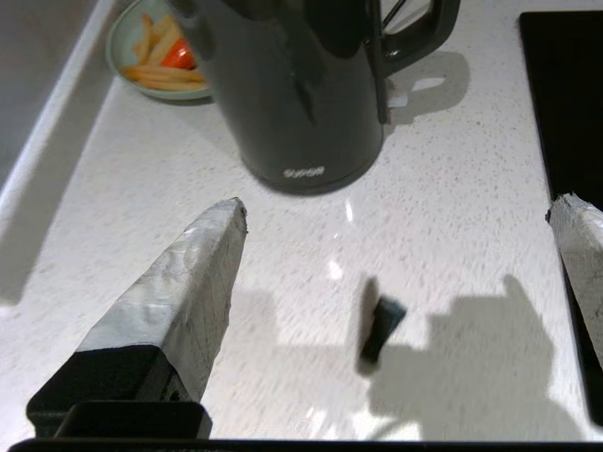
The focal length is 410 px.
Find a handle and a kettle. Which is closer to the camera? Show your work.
Handle: at (411, 44), depth ≈ 30.8 cm
Kettle: at (299, 57), depth ≈ 24.9 cm
Comparison: 24.9 < 30.8
Answer: kettle
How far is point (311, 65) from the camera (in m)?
0.258
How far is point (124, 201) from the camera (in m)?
0.380
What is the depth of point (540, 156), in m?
0.381
